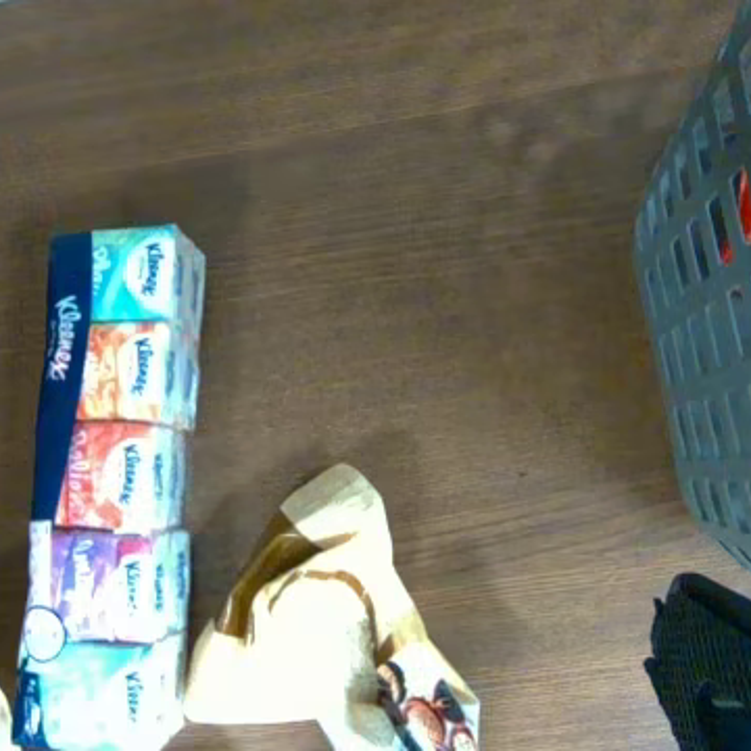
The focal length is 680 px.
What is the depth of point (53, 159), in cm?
44.5
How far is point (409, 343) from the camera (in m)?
0.401
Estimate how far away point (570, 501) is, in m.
0.377
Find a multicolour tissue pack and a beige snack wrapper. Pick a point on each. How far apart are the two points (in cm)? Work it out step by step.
Multicolour tissue pack: at (107, 601), depth ~ 33.0 cm
Beige snack wrapper: at (316, 649), depth ~ 34.1 cm
Gap in the image plane ~ 10.5 cm
Depth gap = 34.1 - 33.0 = 1.1 cm
Straight-line distance = sqrt(gap in the image plane**2 + depth gap**2) = sqrt(10.5**2 + 1.1**2) = 10.6 cm
